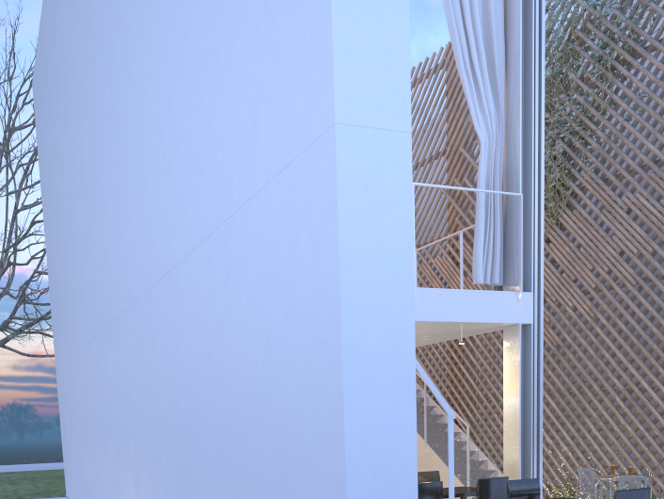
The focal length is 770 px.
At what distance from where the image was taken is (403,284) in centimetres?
189

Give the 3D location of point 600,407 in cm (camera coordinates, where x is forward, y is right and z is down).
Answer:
(596, 208, 116)

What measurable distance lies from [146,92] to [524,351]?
2.28m

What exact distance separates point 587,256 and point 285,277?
4.67 metres

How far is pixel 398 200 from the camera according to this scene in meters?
1.93

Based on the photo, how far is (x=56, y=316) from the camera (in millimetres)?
8208

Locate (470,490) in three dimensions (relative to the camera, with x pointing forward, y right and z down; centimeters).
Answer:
(420, 79, 129)

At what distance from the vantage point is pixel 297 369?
2.04 meters

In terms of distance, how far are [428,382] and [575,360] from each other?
4096mm

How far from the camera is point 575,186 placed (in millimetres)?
6545

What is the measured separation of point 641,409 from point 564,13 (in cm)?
315

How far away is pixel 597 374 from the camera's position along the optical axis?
6.04 meters

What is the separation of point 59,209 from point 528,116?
4.42m

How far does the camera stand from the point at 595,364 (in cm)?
614

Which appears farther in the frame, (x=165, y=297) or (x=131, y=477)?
(x=131, y=477)

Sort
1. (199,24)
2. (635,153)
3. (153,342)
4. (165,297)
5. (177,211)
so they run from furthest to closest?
(635,153), (153,342), (165,297), (177,211), (199,24)

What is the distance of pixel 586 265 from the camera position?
634 centimetres

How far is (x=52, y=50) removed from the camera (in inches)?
286

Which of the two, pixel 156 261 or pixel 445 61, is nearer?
pixel 156 261

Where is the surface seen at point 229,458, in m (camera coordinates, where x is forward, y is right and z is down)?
(2.58, -0.35, 0.68)

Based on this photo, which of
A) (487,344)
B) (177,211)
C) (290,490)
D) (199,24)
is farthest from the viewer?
(487,344)

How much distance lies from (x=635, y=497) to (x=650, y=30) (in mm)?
4056

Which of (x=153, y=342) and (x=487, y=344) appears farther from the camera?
(x=487, y=344)
